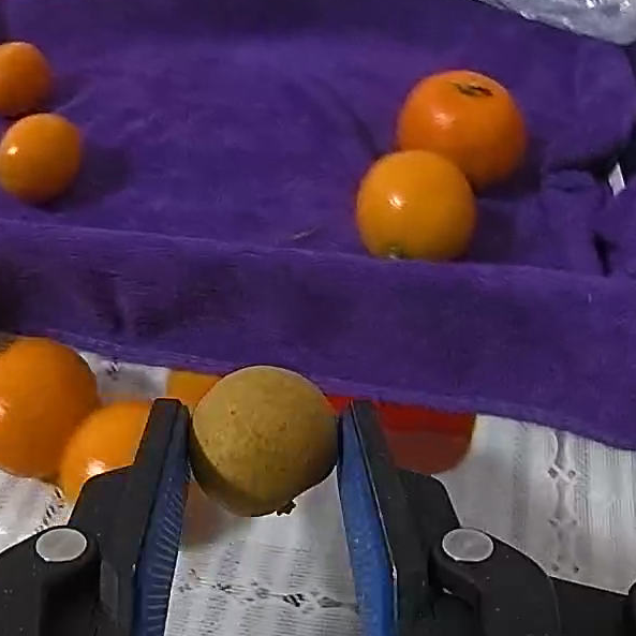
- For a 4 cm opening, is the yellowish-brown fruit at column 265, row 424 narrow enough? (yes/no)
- yes
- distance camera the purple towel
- 27.6 cm
